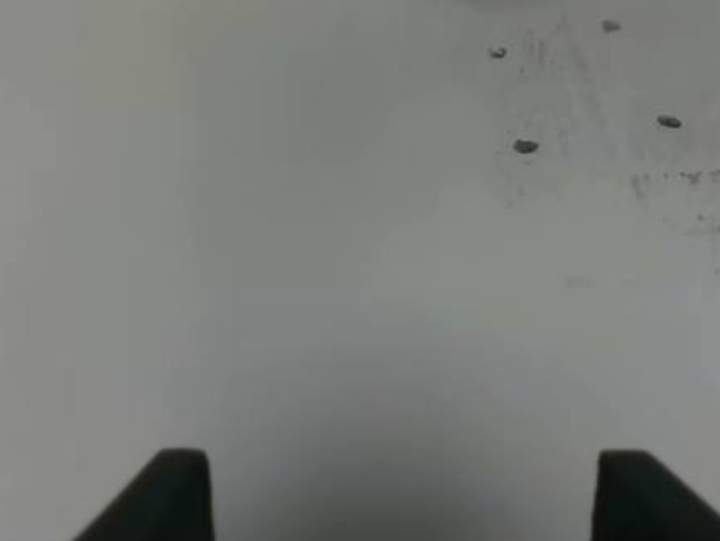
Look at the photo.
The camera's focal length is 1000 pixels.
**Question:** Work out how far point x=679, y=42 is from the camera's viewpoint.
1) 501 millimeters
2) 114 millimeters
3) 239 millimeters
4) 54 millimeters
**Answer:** 1

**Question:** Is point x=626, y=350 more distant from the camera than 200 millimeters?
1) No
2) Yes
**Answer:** 2

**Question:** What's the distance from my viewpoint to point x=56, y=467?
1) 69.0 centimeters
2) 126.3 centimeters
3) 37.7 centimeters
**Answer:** 3

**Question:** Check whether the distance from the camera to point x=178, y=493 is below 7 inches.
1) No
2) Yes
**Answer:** 2

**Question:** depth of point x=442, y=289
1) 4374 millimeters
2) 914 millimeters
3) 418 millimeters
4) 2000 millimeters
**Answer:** 3

